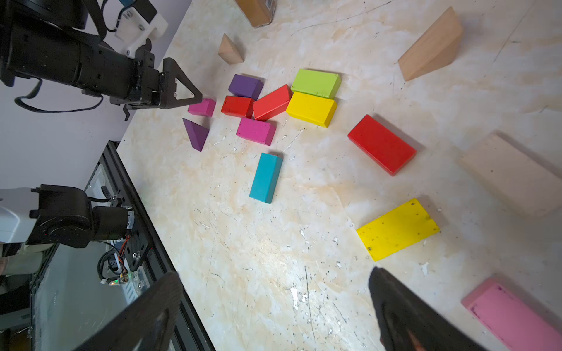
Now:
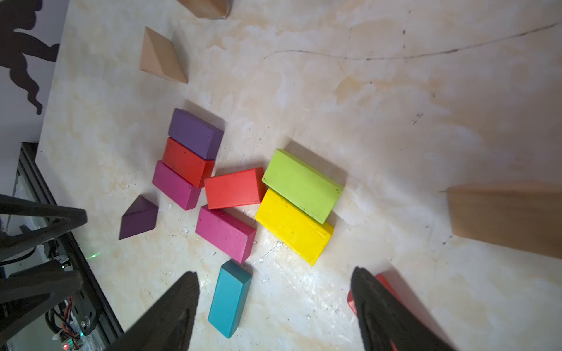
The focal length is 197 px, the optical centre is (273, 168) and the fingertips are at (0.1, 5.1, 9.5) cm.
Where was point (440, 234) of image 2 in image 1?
[399, 84]
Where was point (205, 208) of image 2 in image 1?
[251, 121]
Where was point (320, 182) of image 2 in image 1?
[326, 75]
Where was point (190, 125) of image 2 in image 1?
[242, 81]
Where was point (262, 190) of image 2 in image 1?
[291, 94]
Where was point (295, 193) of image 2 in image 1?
[311, 86]
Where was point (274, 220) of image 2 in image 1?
[299, 106]
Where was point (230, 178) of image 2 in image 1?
[270, 95]
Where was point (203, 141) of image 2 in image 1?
[250, 87]
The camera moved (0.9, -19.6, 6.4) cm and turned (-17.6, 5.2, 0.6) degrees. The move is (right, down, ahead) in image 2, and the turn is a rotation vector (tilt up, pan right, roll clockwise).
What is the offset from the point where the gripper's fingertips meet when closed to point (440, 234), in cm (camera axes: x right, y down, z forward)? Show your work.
Same point in image 1: (399, 84)
Lens distortion: small
Without the rotation = (399, 84) rotated by (17.6, -5.2, -0.6) degrees = (396, 5)
Shift in y = 5 - 234 = -229 px
Pixels from centre = 5 - 168 = -163 px
Depth = (focal length * move down - pixels from centre * move ahead) / shift = (197 * (-19.6) - (-163) * 6.4) / (-229) = (-3861.2 - (-1043.2)) / (-229) = -2818 / (-229) = 12.3 cm
Right of the camera: about 10.5 cm
Down from the camera: about 3.8 cm
Offset = (right, down, depth) - fingertips = (10.5, 3.8, 12.3) - (0.1, 5.1, 9.5) = (10.4, -1.3, 2.8) cm
Between the fingers? no
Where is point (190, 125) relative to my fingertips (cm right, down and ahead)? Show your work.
Same point in image 1: (242, 81)
Lens distortion: small
Without the rotation = (242, 81) rotated by (17.6, -5.2, -0.6) degrees = (213, -9)
Shift in y = -9 - 125 = -134 px
Pixels from centre = -9 - 168 = -177 px
Depth = (focal length * move down - pixels from centre * move ahead) / shift = (197 * (-19.6) - (-177) * 6.4) / (-134) = (-3861.2 - (-1132.8)) / (-134) = -2728.4 / (-134) = 20.4 cm
Right of the camera: about -8.6 cm
Down from the camera: about -4.2 cm
Offset = (right, down, depth) - fingertips = (-8.6, -4.2, 20.4) - (0.1, 5.1, 9.5) = (-8.7, -9.3, 10.9) cm
Between the fingers? no
